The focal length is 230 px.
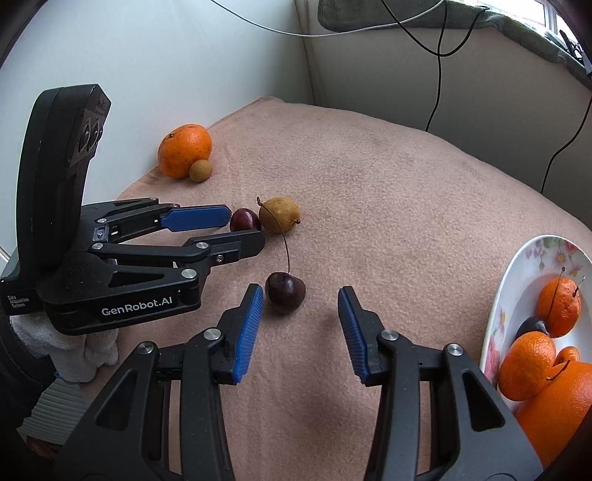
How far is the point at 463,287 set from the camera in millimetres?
118

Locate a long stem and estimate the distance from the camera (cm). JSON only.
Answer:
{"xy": [286, 243], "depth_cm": 16.5}

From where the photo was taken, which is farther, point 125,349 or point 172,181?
point 172,181

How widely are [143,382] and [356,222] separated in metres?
0.16

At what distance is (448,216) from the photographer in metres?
0.15

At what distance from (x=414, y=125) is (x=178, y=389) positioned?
0.47 meters

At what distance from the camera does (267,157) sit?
0.23 meters

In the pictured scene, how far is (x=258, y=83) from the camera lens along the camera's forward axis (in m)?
0.33

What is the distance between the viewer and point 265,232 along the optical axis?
174 millimetres

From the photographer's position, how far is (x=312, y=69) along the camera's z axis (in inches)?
15.34

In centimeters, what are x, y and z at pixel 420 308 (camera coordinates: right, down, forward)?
(7.4, 4.5, 11.8)

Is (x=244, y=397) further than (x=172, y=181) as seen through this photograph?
No

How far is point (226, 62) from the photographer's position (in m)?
0.27

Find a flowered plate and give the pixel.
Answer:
(518, 266)

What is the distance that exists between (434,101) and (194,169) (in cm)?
36.7

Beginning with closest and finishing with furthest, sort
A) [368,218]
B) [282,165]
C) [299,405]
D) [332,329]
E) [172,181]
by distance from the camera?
[299,405] → [332,329] → [368,218] → [282,165] → [172,181]

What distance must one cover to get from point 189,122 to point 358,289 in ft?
1.03

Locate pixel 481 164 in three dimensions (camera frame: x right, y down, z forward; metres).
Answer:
(0.199, -0.075, 0.178)

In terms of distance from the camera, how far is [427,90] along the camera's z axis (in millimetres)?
267
